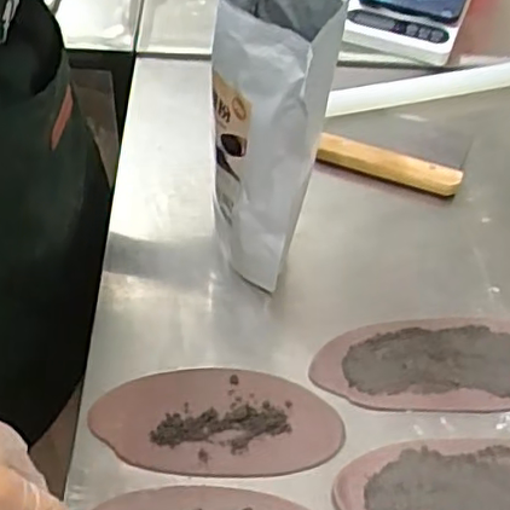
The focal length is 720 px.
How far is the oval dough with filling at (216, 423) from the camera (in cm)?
56.1
